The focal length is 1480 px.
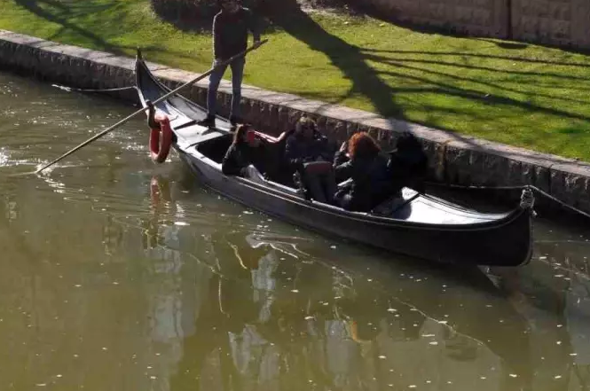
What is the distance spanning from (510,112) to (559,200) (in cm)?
273

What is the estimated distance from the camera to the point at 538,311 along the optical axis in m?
12.5

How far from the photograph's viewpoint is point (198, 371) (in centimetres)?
1158

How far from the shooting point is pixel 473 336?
12.1 meters

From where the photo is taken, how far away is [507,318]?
12.4m

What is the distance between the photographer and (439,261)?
13.5 metres

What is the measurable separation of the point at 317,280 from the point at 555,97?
4.97 m

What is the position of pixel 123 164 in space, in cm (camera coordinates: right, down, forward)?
(-205, -37, 1783)

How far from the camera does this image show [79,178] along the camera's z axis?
17192 millimetres

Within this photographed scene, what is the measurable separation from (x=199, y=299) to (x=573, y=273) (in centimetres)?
338

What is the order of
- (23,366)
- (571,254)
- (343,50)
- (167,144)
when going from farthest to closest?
(343,50)
(167,144)
(571,254)
(23,366)

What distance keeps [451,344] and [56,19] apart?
15.0m

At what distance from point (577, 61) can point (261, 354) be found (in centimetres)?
863

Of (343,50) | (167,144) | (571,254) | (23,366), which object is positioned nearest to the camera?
(23,366)

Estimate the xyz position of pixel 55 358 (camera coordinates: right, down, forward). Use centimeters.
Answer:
(-188, 128, 1177)

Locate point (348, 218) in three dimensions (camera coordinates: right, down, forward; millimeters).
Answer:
(503, 218, 14019)

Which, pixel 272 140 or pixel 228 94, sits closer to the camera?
pixel 272 140

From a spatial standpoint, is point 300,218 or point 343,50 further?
point 343,50

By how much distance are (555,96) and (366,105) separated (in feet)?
7.34

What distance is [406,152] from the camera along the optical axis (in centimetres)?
1395

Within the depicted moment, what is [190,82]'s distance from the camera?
1770 cm

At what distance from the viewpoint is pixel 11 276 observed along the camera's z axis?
1399 cm

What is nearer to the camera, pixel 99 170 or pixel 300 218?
pixel 300 218
